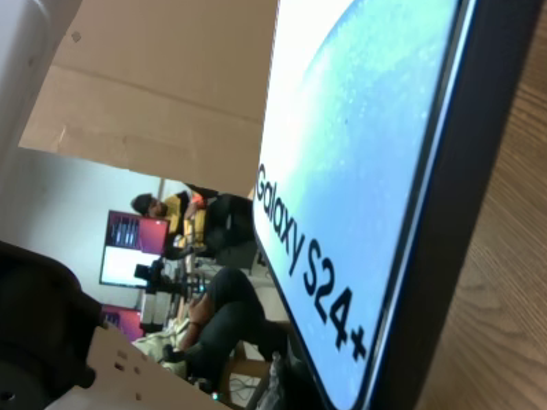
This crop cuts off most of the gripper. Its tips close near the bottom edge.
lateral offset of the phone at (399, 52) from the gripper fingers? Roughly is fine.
9 mm right
